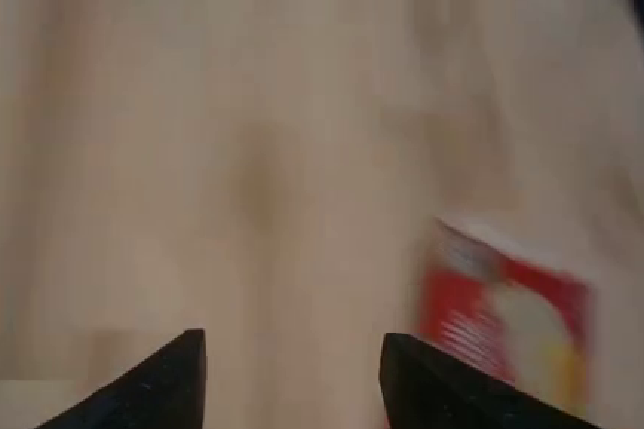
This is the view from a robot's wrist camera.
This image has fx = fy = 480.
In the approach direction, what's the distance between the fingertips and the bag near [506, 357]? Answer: about 13.4 cm
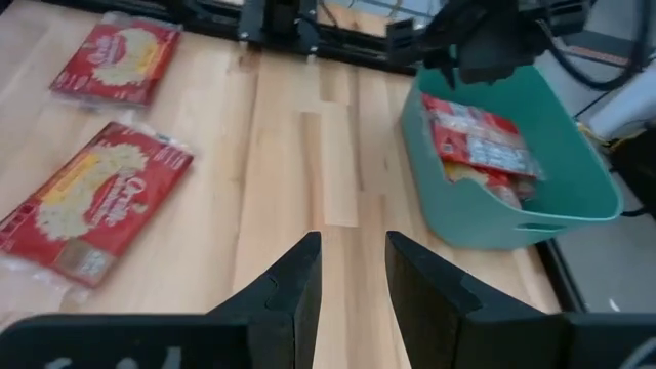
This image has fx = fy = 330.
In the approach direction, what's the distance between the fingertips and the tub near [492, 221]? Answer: about 20.5 cm
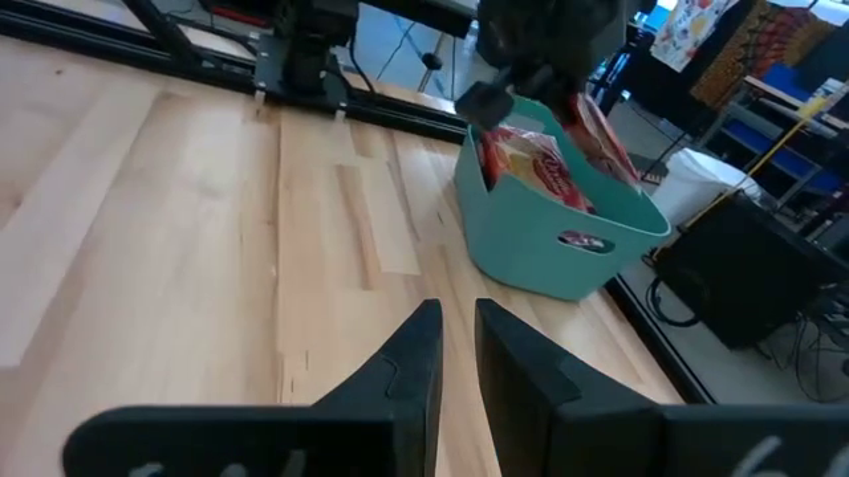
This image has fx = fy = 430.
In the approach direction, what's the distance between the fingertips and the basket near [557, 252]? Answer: about 28.6 cm
